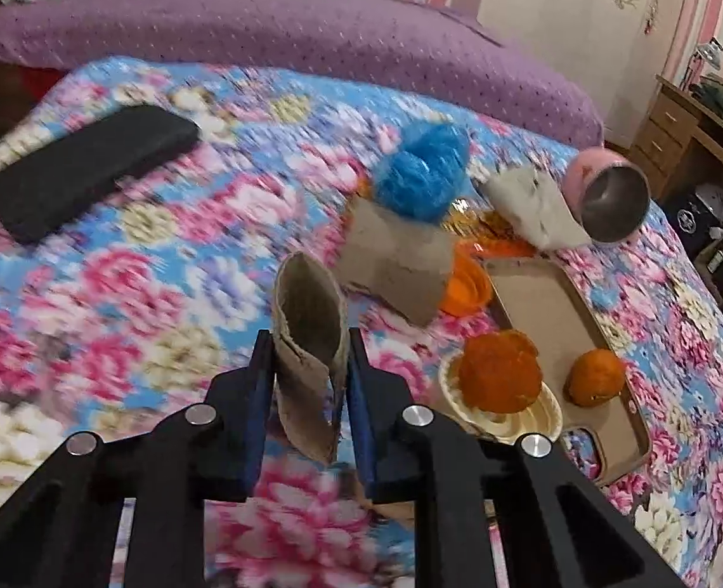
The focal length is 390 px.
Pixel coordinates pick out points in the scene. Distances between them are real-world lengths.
how far the spot at pixel (553, 247) from the spot at pixel (542, 431)
No need to be exact. Tell me briefly.
=> roughly 6 inches
In this image, which is closer: the spot at pixel (99, 547) or the spot at pixel (553, 247)? Tell me briefly.
=> The spot at pixel (99, 547) is closest.
Measure the spot at pixel (461, 516) to the spot at pixel (200, 156), straight line. No need to be exact. Tell me briefly.
=> I'd say 10 inches.
What's the camera's distance to the spot at pixel (56, 238)? No need to be exact. Tell me briefly.
=> Looks like 6 inches.
Estimate the distance from the camera to the spot at pixel (542, 431). No need to be exact. Tell me briefly.
=> I'd say 6 inches.
